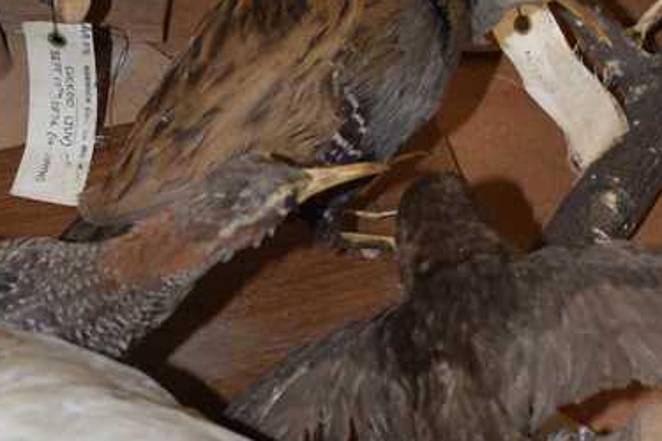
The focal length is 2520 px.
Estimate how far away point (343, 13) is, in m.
0.75
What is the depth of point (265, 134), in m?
0.74
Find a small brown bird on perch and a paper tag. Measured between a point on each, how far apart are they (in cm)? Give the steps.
Small brown bird on perch: pixel (572, 353), depth ≈ 66.3 cm
Paper tag: pixel (59, 112), depth ≈ 85.8 cm
Offset in the image plane ≈ 17.3 cm
Depth offset = 85.8 - 66.3 = 19.5 cm
Straight-line distance = √(offset in the image plane² + depth offset²) = √(17.3² + 19.5²) = 26.1 cm
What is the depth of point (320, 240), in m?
0.84
